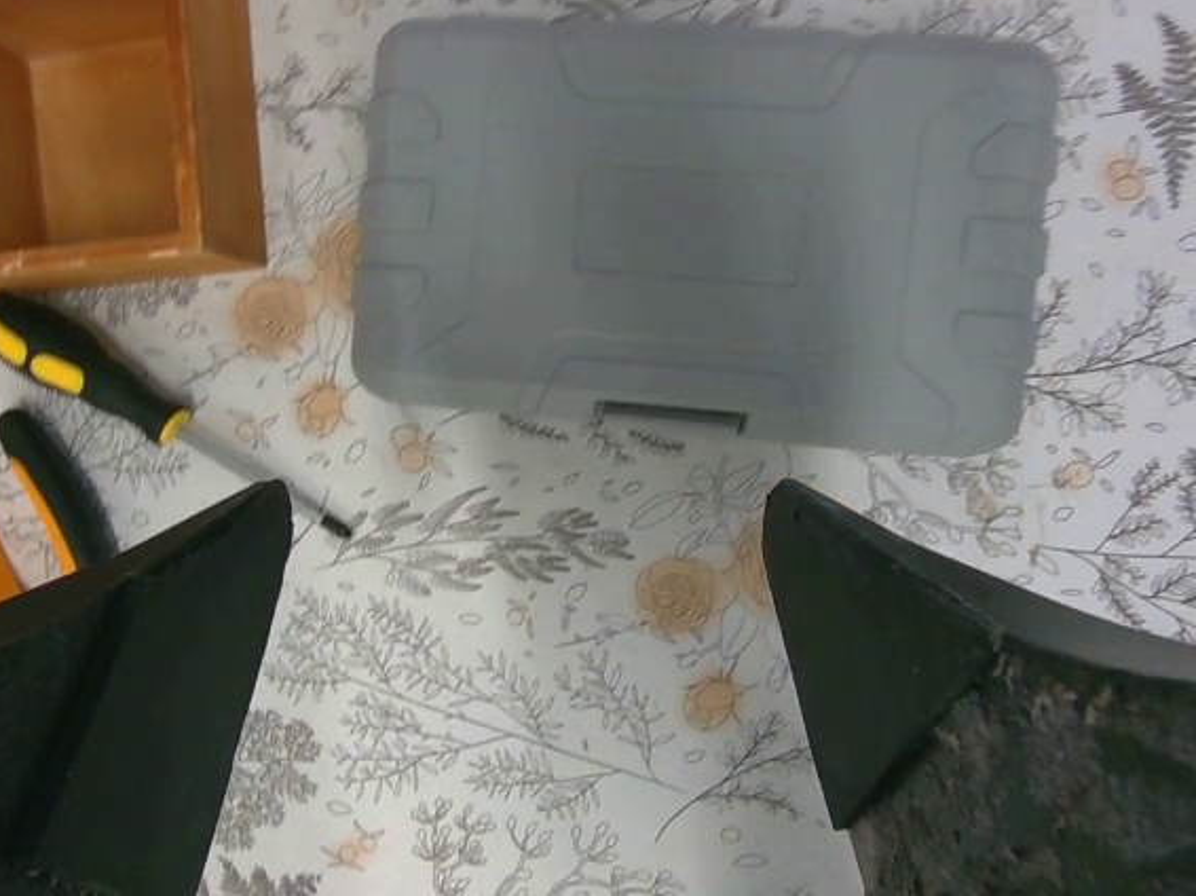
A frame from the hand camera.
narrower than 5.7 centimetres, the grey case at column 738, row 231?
no
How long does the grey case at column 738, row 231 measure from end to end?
Approximately 19.4 centimetres.
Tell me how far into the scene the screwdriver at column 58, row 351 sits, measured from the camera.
Estimated at 28.9 centimetres.
